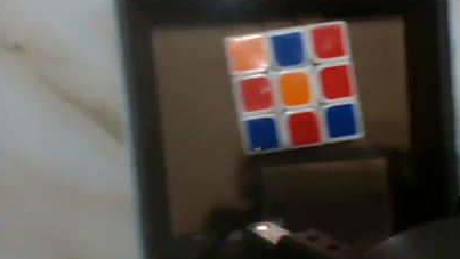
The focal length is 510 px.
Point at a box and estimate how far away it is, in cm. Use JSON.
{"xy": [194, 167], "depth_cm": 29.3}
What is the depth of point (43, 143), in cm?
28.8
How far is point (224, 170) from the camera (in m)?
0.294
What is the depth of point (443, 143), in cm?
24.7
